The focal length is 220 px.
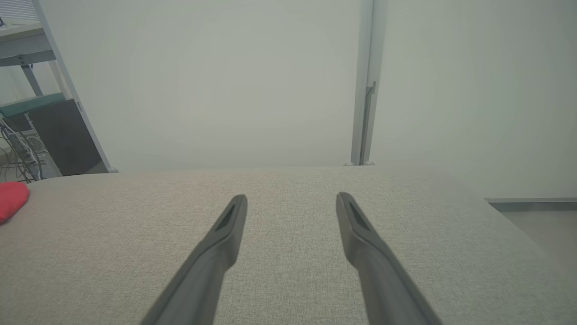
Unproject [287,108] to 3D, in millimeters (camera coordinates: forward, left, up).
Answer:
(730, 3, 241)

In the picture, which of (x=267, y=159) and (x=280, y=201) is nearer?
(x=280, y=201)

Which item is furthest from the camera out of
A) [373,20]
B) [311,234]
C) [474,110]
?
[474,110]

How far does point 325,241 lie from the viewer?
0.941ft

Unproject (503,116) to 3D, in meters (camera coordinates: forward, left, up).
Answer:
(0.687, -0.695, 0.208)

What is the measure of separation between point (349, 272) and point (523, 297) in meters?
0.173

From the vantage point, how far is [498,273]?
0.235 metres

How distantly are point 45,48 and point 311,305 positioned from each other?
3.720 ft

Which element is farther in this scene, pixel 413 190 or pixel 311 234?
pixel 413 190

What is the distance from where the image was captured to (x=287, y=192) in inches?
15.51

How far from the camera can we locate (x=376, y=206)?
1.153ft

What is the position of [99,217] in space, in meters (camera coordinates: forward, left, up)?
(0.361, 0.314, -0.060)

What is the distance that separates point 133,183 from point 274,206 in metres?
0.343

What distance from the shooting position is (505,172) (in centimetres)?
78.1

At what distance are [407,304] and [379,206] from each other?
314 millimetres

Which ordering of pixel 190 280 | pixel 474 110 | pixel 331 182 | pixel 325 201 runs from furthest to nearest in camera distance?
pixel 474 110
pixel 331 182
pixel 325 201
pixel 190 280

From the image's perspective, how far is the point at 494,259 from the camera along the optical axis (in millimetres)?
252

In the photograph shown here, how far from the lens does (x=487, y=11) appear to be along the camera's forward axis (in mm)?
574

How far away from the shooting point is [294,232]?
0.994ft

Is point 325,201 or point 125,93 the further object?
point 125,93

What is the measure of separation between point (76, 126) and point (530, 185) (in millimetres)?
2252

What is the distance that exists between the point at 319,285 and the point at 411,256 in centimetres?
12.1

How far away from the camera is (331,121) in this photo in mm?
740
